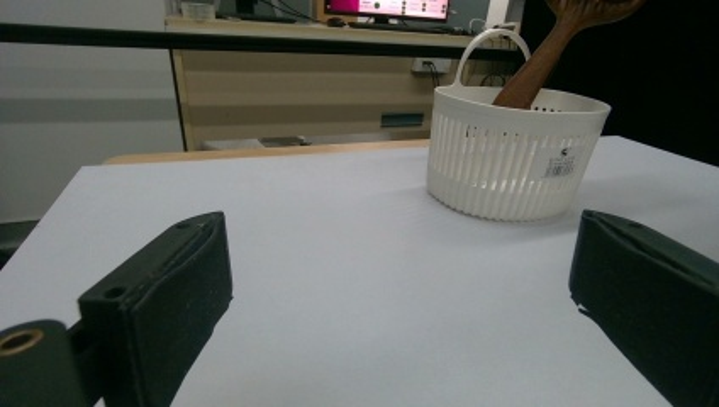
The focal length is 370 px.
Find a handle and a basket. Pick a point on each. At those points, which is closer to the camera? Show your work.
Handle: at (492, 33), depth ≈ 35.4 cm
Basket: at (511, 155), depth ≈ 30.0 cm
Compare the depths: 30.0 < 35.4
Closer to the camera: basket
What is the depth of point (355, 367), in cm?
18.4
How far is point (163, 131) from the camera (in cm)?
130.1
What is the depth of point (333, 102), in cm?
151.7
